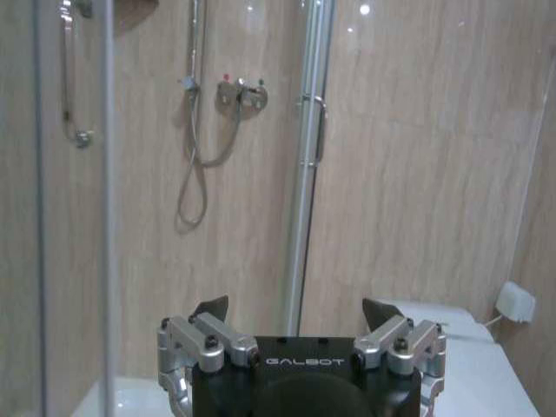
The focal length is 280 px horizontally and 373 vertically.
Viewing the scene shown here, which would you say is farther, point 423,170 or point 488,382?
point 423,170

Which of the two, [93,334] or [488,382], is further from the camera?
[93,334]

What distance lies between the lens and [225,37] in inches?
47.50

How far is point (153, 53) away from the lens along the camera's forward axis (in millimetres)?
1189

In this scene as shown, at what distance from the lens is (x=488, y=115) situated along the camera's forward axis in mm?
1341

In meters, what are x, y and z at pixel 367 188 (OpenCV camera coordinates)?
(0.396, -0.070, 1.338)

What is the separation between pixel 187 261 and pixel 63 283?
45.9cm

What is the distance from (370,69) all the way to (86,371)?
5.305 ft

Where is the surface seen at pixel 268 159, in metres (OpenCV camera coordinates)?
(-0.071, -0.167, 1.280)

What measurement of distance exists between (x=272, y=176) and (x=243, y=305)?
478mm

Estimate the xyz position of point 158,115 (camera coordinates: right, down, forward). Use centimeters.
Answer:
(-54.2, -30.3, 122.2)

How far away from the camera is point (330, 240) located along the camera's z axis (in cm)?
135.3

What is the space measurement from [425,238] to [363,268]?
0.32 m

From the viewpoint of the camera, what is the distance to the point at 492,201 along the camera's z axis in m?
1.39

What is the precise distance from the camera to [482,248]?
1418 mm

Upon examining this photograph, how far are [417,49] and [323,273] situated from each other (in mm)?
874

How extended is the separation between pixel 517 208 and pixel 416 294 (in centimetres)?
58.9

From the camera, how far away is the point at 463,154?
1356mm

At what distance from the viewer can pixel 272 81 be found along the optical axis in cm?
124.4

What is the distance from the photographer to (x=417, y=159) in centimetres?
134.1
